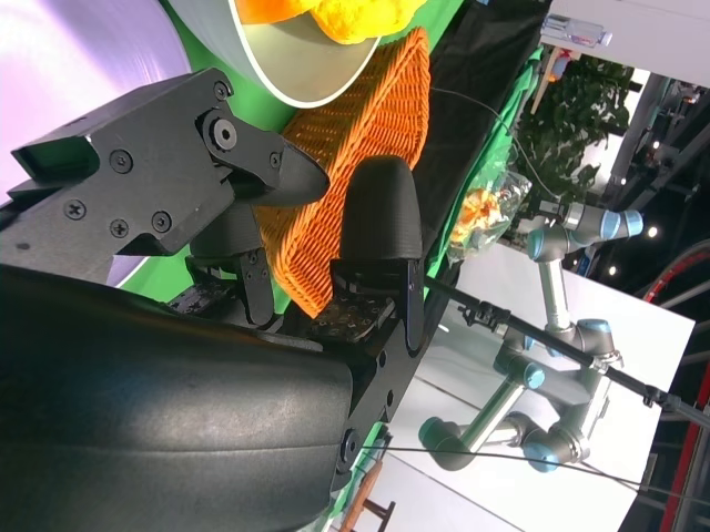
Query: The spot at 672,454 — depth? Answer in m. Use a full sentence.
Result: Relative to the camera, the spot at 672,454 sits at a depth of 3.4 m.
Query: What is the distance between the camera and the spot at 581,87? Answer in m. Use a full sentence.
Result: The spot at 581,87 has a depth from the camera of 4.1 m.
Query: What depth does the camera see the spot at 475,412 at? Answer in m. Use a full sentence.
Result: The camera sees the spot at 475,412 at a depth of 1.7 m.
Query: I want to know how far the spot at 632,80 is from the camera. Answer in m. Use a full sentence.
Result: Measured from the camera, the spot at 632,80 is 4.1 m away.
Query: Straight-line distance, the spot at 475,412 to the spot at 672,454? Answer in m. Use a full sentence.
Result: The segment joining the spot at 475,412 and the spot at 672,454 has a length of 2.8 m.
